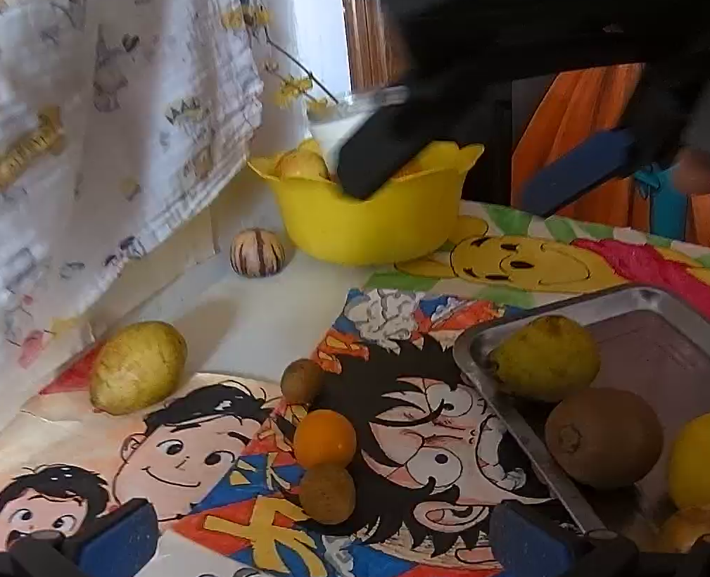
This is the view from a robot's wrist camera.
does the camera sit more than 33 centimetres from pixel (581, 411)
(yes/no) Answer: No
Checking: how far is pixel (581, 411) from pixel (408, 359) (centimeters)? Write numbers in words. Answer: Fifteen centimetres
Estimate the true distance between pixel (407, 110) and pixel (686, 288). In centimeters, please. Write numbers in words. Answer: Forty-three centimetres
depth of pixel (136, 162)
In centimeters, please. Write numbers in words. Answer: Thirty-six centimetres
